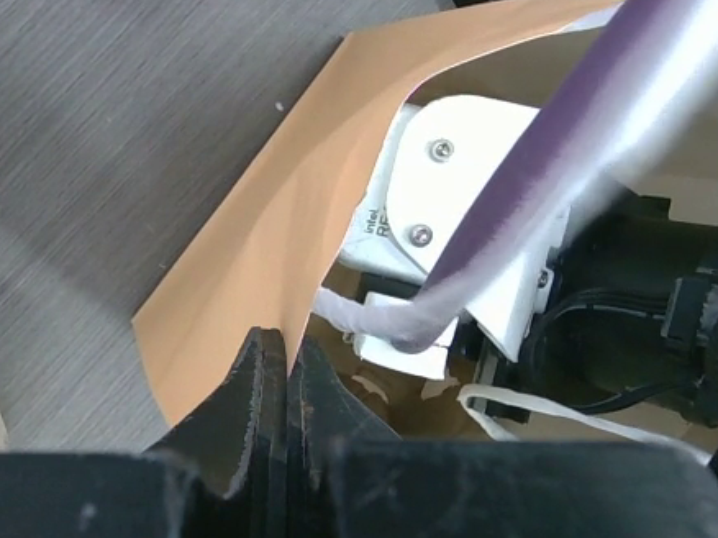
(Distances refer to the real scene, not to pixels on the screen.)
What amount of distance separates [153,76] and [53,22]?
0.184 ft

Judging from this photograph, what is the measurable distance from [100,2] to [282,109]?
0.370ft

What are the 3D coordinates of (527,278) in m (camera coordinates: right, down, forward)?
(0.045, 0.002, 0.180)

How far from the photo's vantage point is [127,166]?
1.123 feet

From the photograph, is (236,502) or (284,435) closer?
(236,502)

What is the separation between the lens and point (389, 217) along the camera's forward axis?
0.151 meters

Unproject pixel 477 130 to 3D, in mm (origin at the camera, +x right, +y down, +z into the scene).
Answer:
(27, -32, 151)

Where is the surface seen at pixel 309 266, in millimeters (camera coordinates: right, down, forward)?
(-12, -1, 146)

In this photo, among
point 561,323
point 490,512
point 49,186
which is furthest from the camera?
point 49,186

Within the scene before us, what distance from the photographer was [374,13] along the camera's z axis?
385 mm

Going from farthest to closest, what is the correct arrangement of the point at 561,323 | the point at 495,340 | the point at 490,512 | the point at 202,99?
the point at 202,99 > the point at 561,323 > the point at 495,340 > the point at 490,512

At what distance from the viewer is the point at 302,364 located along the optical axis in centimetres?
11.5

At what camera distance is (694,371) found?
0.566 ft

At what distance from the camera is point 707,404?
16.5 centimetres

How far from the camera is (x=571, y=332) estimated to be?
0.197m

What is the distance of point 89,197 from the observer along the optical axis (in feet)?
1.105

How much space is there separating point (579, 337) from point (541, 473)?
0.172 m

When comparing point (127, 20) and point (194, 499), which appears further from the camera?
point (127, 20)

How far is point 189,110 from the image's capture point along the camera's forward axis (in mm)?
351

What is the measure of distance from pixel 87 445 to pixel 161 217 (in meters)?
0.139

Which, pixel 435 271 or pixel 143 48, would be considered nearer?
pixel 435 271

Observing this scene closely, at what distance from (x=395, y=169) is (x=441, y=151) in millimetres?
11

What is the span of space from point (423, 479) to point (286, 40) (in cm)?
36.4
